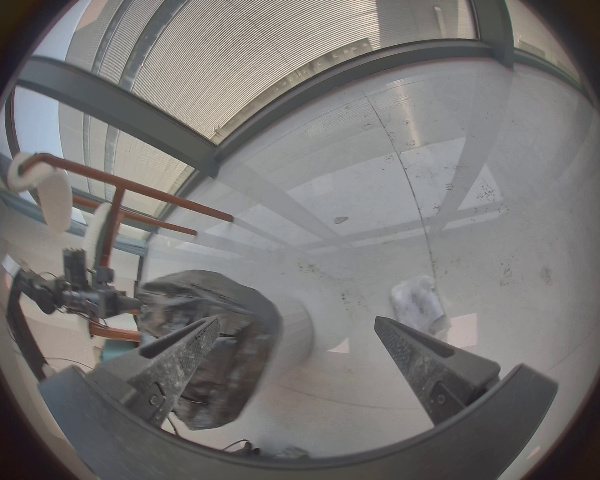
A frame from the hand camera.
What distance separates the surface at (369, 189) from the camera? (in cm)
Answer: Around 32.8 centimetres.
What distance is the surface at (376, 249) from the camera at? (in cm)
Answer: Around 29.6 centimetres.
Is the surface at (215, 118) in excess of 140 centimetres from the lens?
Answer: No.
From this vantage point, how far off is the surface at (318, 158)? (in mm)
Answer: Around 428 millimetres.
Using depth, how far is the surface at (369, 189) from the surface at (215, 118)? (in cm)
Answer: Around 81.9 centimetres.
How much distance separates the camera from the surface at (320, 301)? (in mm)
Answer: Around 334 millimetres.
